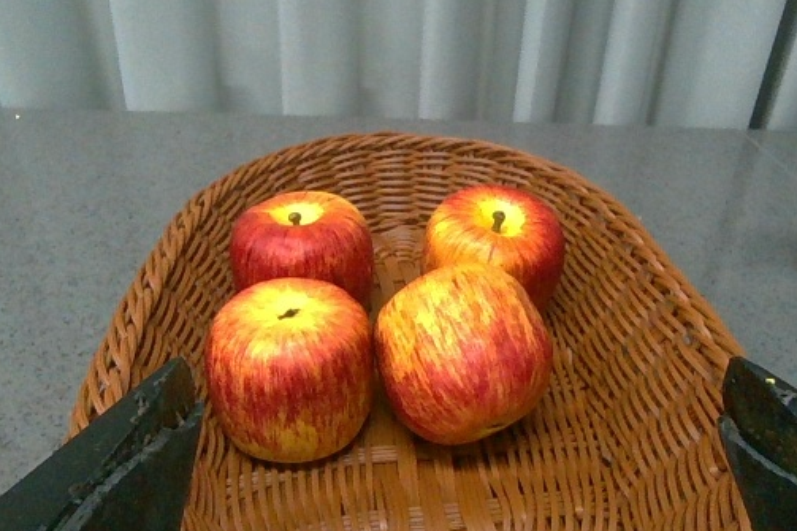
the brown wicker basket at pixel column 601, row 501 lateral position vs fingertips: 0.07 m to the right
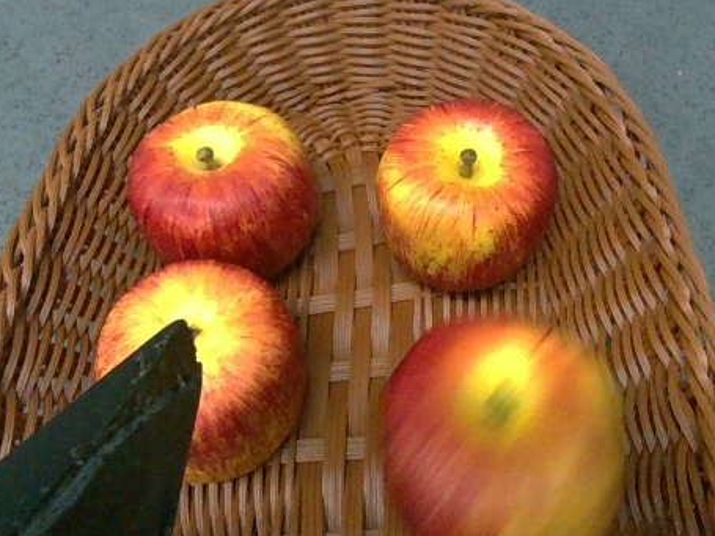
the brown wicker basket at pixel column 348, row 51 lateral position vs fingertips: 0.03 m to the left
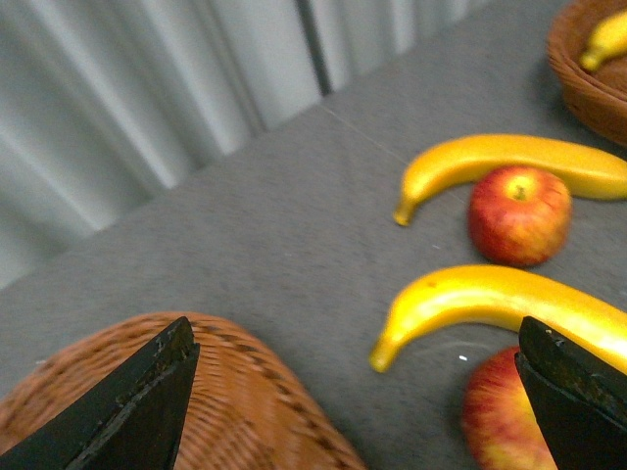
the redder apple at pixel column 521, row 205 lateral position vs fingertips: 0.13 m to the right
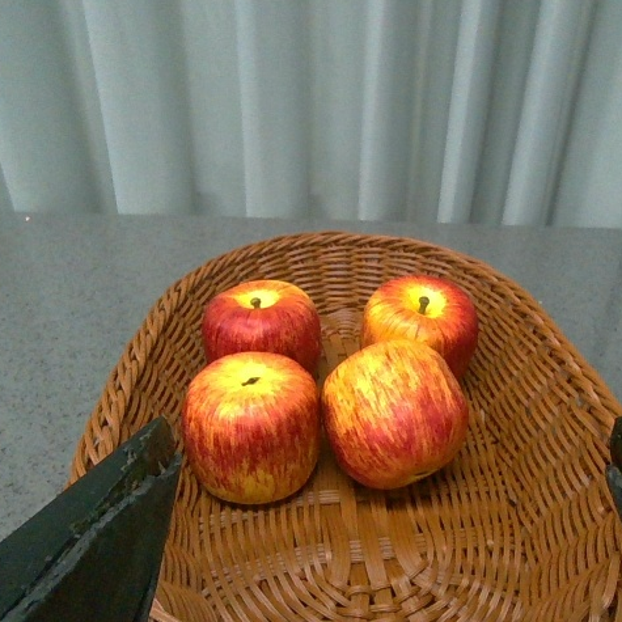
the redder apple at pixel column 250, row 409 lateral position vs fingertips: 0.05 m to the left
